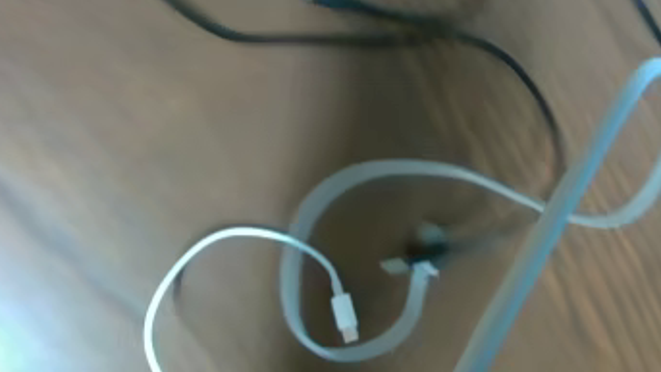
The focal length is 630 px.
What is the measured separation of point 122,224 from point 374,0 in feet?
0.567

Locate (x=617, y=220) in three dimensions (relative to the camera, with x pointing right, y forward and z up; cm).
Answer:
(18.7, 38.6, -2.2)

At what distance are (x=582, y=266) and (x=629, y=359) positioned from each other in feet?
0.235

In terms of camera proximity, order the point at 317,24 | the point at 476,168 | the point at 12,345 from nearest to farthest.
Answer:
the point at 12,345, the point at 317,24, the point at 476,168

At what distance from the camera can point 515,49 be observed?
37.1cm

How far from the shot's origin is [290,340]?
12.45 inches

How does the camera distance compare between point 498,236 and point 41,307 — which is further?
point 498,236

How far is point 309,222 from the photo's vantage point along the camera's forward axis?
0.324m

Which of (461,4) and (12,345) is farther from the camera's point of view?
(461,4)

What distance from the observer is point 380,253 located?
33.4cm

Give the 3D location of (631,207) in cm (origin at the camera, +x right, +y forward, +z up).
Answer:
(19.9, 39.0, -1.4)

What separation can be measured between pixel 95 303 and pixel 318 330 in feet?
0.338

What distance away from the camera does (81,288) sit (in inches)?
11.47

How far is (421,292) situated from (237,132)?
5.04 inches

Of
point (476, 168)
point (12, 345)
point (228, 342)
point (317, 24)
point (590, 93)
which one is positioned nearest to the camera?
point (12, 345)

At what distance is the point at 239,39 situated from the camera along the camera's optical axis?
1.054 ft

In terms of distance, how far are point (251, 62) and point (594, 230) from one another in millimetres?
231

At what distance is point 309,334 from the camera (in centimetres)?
31.9

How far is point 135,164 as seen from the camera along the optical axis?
0.302 metres

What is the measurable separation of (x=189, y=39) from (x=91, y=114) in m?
0.057

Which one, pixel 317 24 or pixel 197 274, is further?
pixel 317 24

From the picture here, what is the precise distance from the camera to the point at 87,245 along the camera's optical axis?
0.963 feet

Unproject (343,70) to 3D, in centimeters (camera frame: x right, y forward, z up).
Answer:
(0.8, 33.7, 6.1)
